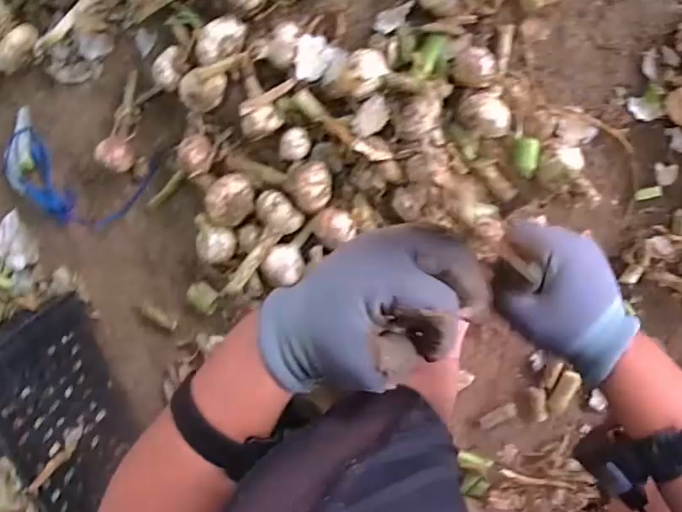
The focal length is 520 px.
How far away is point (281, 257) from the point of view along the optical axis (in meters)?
0.519

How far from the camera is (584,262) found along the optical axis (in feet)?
1.004

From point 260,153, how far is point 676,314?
49.1 centimetres

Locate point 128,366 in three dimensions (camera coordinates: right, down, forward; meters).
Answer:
(-0.300, 0.136, 0.655)

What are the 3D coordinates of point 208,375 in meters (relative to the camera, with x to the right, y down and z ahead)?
(-0.085, 0.069, 0.306)

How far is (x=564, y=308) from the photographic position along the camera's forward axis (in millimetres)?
303

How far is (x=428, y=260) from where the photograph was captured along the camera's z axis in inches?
10.89

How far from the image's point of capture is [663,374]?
0.953ft

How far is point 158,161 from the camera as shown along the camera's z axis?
0.567m

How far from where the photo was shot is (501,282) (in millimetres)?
332

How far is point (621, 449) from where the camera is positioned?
0.304 metres

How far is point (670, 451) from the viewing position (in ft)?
0.884

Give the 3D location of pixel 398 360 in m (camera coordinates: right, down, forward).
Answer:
(0.030, 0.055, 0.273)
